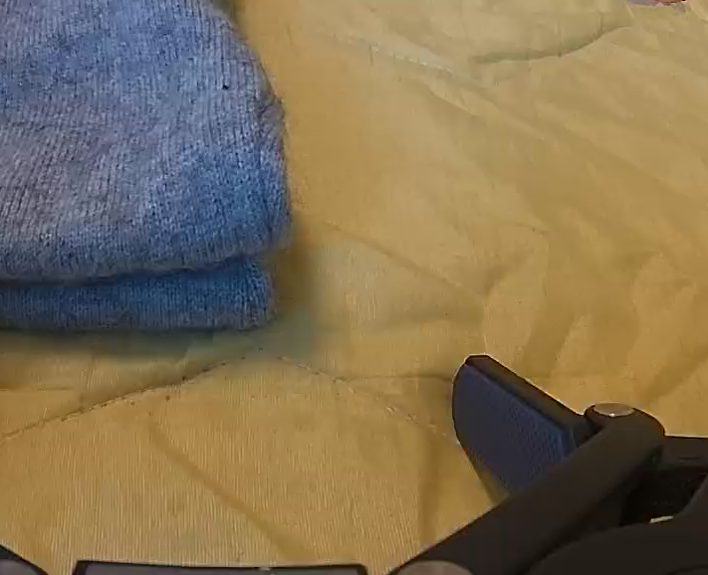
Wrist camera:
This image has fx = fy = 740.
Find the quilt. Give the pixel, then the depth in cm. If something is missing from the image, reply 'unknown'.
column 577, row 120, 23 cm
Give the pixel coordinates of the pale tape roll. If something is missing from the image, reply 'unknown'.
unknown
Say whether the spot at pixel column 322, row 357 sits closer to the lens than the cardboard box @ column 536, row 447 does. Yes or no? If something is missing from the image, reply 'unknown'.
unknown
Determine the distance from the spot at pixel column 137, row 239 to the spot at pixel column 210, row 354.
3 cm
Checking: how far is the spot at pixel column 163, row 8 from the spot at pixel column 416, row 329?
10 cm
